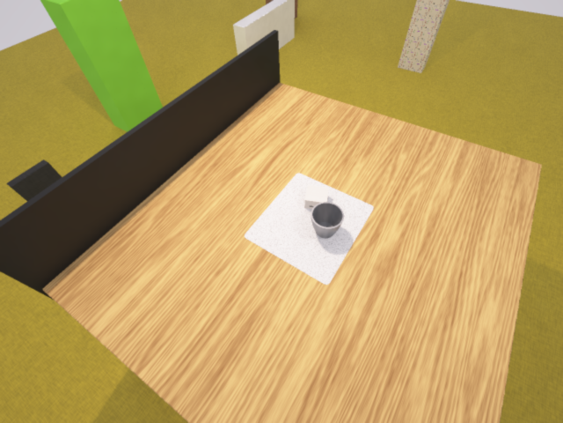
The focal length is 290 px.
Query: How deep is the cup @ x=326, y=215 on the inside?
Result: 7.5 cm
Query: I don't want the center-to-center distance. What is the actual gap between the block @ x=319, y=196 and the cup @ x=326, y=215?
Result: 3.1 cm
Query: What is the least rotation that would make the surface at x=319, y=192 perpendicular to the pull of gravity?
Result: 0 degrees
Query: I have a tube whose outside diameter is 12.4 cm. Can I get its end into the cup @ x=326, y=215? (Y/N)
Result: N
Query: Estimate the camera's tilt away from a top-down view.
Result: 37 degrees
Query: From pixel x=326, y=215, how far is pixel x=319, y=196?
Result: 7.1 cm
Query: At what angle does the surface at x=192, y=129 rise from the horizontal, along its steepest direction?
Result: 90 degrees
